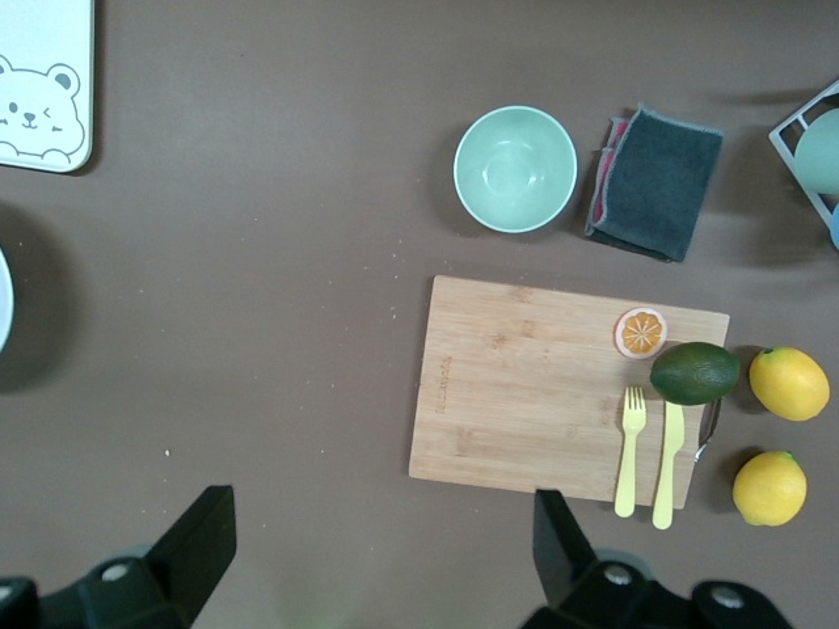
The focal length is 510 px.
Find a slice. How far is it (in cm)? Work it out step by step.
Position in the image: (643, 326)
Endpoints: (615, 332), (666, 332)
Apparent size = 666 − 615 = 51 px
Physical size ≈ 5.6 cm
Distance from the camera = focal length × physical size / apparent size = 510 × 5.6 / 51 = 56.0 cm
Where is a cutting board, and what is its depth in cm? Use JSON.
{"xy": [526, 376], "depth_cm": 56.9}
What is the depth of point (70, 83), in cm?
53.4
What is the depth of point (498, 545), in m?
0.622
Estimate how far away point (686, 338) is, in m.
0.557
